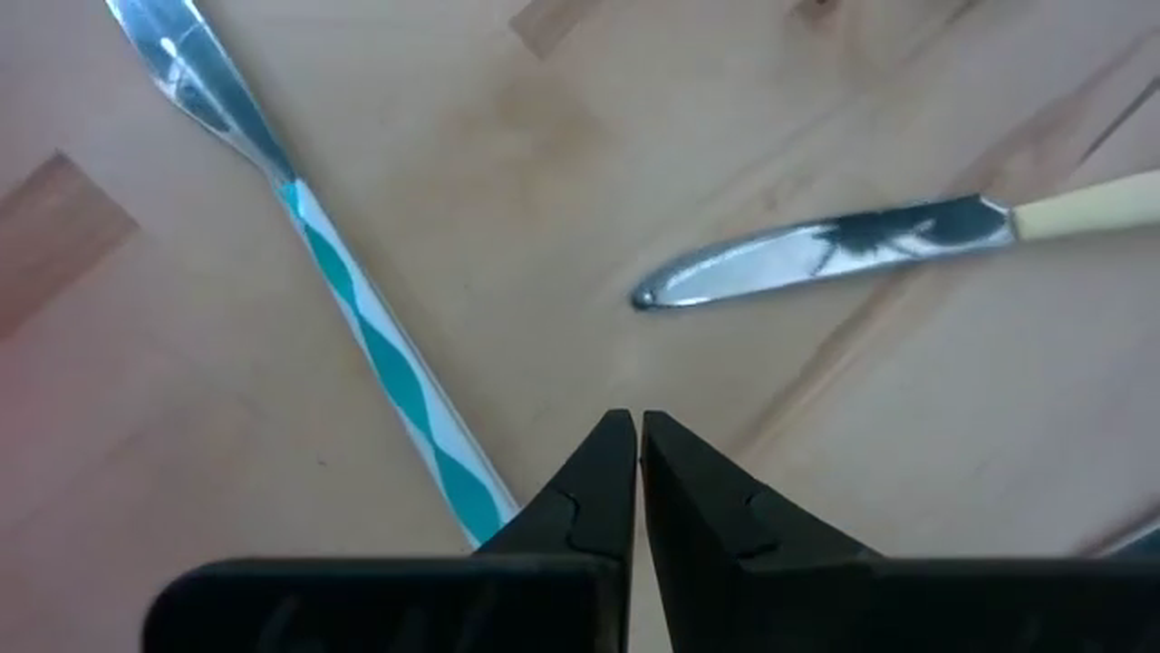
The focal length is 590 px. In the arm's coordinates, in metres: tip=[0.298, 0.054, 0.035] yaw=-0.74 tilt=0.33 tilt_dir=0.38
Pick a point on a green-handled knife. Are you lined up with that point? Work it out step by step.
Green-handled knife: at (167, 28)
Spot straight below the gripper: (600, 396)
Error right in the image ≈ -0.099 m
Error up in the image ≈ 0.087 m
Image right, in the arm's axes = (cos(yaw), sin(yaw)) = (cos(-0.74), sin(-0.74)) = (0.738, -0.674)
Image up, in the arm's axes = (-sin(yaw), cos(yaw)) = (0.674, 0.738)
Move = error right * image right + error up * image up = -0.099 * (0.738, -0.674) + 0.087 * (0.674, 0.738) = (-0.014, 0.131) m
Target = tip + move = (0.298, 0.054) + (-0.014, 0.131) = (0.284, 0.185) m
Distance to move = sqrt((-0.014)^2 + 0.131^2) = 0.132 m
Lined up (within 0.02 m)? 0.132 >= 0.02, so no
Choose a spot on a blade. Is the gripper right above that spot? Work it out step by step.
Blade: at (831, 247)
Spot straight below the gripper: (600, 396)
Error right in the image ≈ 0.062 m
Error up in the image ≈ 0.039 m
Image right, in the arm's axes = (cos(yaw), sin(yaw)) = (cos(-0.74), sin(-0.74)) = (0.738, -0.674)
Image up, in the arm's axes = (-sin(yaw), cos(yaw)) = (0.674, 0.738)
Move = error right * image right + error up * image up = 0.062 * (0.738, -0.674) + 0.039 * (0.674, 0.738) = (0.072, -0.013) m
Target = tip + move = (0.298, 0.054) + (0.072, -0.013) = (0.370, 0.041) m
Distance to move = sqrt(0.072^2 + (-0.013)^2) = 0.073 m
Lined up (within 0.02 m)? 0.073 >= 0.02, so no
